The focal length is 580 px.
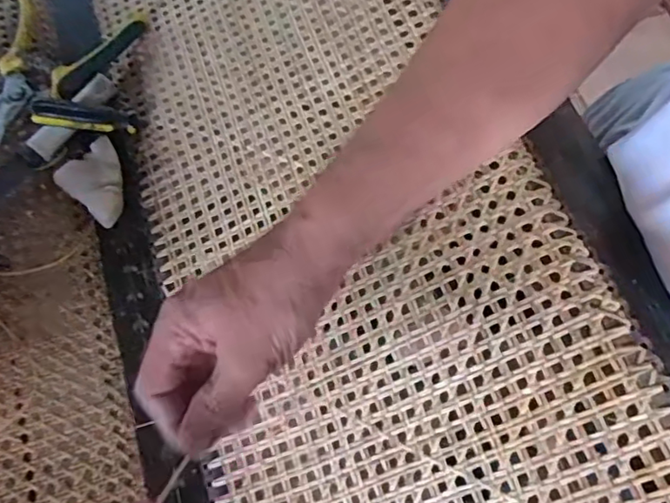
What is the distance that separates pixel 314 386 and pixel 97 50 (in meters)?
0.38

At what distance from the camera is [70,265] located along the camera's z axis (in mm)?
479

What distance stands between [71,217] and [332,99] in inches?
9.74

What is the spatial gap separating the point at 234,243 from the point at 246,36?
198 millimetres

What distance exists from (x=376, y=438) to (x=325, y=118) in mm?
249

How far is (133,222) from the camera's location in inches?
19.88

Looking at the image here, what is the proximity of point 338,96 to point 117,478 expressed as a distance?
0.33 metres

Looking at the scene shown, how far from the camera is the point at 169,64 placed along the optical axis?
54.9 centimetres

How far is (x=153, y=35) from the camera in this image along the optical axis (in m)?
0.57

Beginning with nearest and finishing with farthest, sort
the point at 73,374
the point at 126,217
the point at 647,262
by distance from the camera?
the point at 647,262, the point at 73,374, the point at 126,217

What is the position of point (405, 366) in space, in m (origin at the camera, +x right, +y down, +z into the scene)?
(0.048, 0.079, 0.396)

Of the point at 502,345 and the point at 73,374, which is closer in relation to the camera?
the point at 502,345

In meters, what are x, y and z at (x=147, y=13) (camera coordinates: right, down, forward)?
(-0.190, -0.242, 0.586)

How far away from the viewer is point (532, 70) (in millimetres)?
292

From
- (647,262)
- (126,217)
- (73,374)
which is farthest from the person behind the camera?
(126,217)

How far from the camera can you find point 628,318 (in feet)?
1.15

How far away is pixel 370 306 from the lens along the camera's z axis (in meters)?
0.41

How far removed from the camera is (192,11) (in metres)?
0.56

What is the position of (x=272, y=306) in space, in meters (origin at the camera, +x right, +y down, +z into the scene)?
(-0.032, 0.029, 0.298)

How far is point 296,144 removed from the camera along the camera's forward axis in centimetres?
47.3

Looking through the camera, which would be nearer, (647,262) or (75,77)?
(647,262)

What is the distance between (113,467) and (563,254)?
346 mm

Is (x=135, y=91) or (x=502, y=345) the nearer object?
(x=502, y=345)
